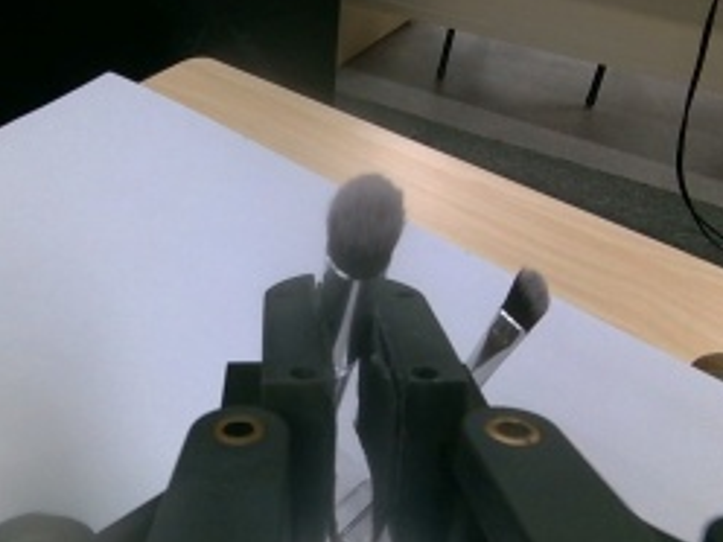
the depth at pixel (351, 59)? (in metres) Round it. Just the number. 2.0
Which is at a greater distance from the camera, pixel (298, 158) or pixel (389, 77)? pixel (389, 77)
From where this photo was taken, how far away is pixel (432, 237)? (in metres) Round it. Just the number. 0.4
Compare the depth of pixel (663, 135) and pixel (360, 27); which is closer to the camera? pixel (663, 135)
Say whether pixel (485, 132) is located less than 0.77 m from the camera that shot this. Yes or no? no
